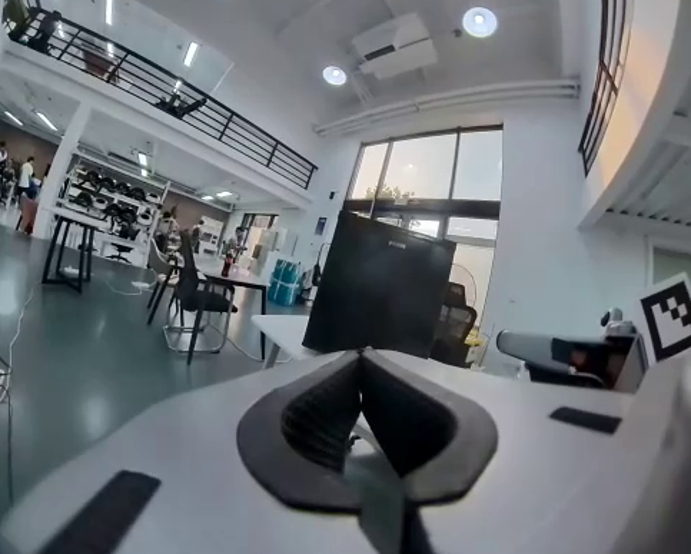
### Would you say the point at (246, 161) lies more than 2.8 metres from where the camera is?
yes

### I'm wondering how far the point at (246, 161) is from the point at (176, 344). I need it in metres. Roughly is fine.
3.92 metres

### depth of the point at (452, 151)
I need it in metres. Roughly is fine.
3.54 metres

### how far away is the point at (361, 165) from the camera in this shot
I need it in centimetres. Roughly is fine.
515 centimetres

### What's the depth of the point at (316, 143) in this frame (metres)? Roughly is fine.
5.48 metres

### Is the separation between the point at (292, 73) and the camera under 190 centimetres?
no

